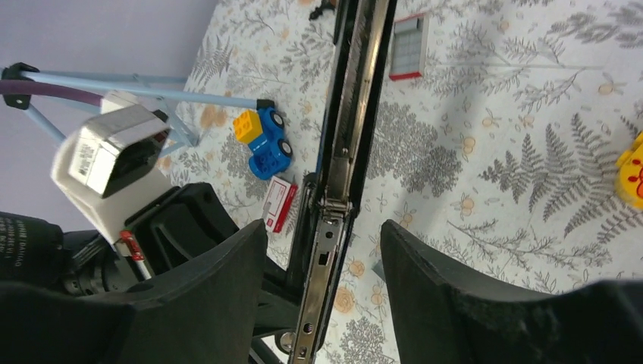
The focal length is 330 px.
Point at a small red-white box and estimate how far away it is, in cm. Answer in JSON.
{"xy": [279, 203], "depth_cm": 42.7}
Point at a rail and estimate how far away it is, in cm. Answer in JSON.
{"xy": [327, 251], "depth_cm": 17.4}
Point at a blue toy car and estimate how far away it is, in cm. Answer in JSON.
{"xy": [266, 145], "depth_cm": 43.8}
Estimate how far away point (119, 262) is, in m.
0.185
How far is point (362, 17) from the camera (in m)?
0.137
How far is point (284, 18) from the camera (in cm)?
50.6
